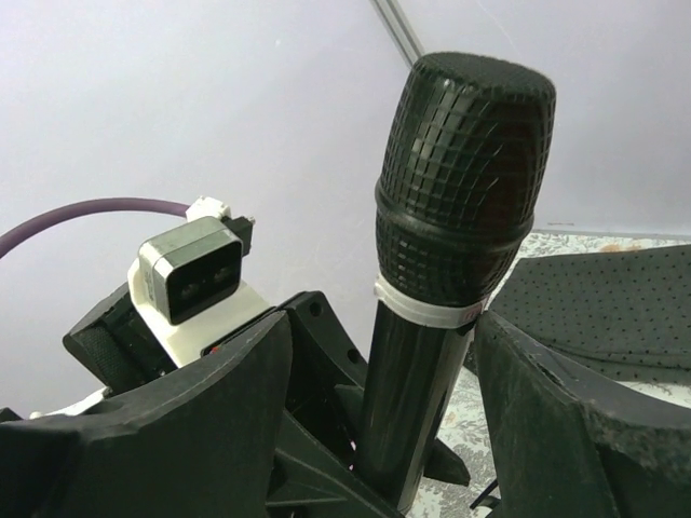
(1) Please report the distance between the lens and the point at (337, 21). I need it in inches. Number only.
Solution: 32.6
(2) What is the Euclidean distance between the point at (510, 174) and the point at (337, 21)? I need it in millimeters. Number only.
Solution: 831
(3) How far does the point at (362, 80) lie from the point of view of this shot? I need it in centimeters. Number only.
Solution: 85.7
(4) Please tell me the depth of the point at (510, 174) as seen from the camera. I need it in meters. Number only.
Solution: 0.101
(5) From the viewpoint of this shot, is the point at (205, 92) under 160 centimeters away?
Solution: yes
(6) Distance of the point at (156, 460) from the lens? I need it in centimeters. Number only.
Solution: 6.5
